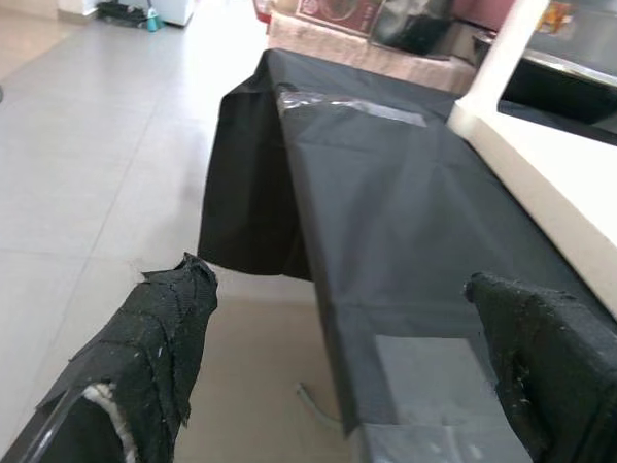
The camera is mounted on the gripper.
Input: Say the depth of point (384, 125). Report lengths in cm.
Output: Depth: 47.0cm.
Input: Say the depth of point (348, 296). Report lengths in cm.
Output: Depth: 22.9cm.
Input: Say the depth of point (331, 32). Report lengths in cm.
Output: Depth: 97.0cm.
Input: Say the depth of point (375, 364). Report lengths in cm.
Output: Depth: 19.4cm.
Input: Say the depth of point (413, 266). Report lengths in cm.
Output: Depth: 26.5cm.
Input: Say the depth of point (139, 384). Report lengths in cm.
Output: Depth: 6.5cm.
